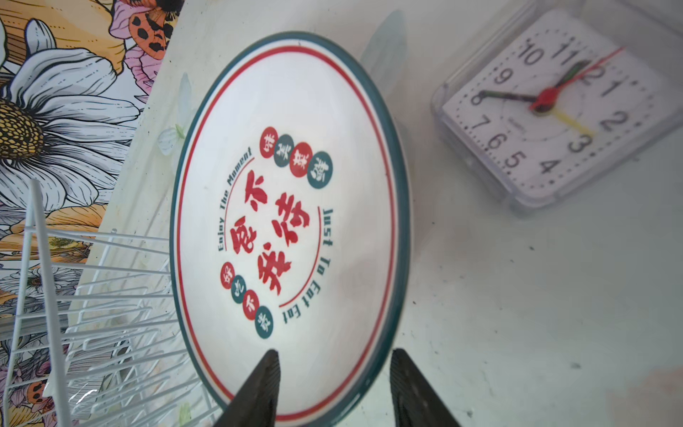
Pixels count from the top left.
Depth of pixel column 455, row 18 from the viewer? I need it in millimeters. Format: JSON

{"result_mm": 122}

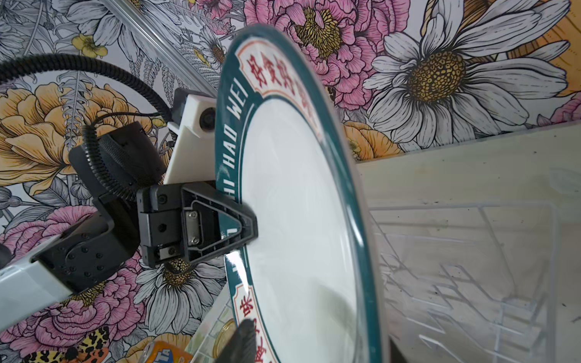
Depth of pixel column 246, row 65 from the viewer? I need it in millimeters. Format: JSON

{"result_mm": 148}

